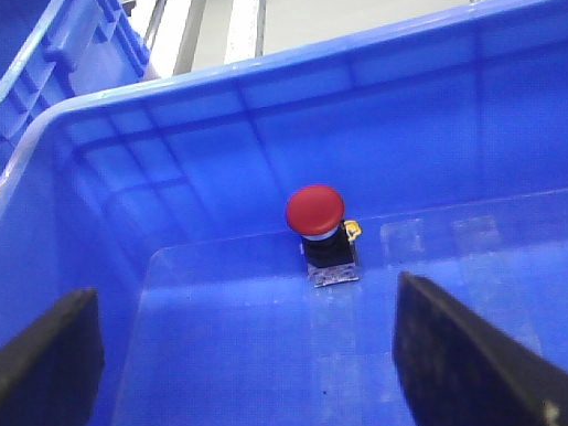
Any idea how wide the red button is?
1.5 inches

